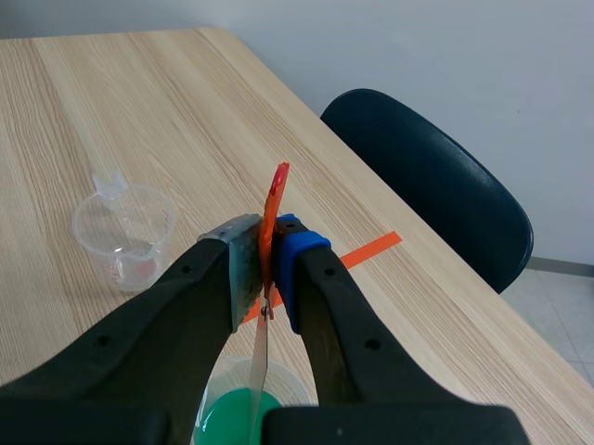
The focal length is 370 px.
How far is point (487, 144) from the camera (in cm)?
108.5
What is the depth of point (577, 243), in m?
1.452
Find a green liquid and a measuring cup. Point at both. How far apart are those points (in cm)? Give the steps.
Green liquid: at (225, 424), depth: about 31.9 cm
Measuring cup: at (122, 224), depth: about 44.9 cm
Gap across the image: about 23.4 cm
Depth gap = 44.9 - 31.9 = 13.0 cm
Distance = sqrt(gap across the image^2 + depth gap^2) = sqrt(23.4^2 + 13.0^2) = 26.8 cm
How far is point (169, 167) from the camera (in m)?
0.528
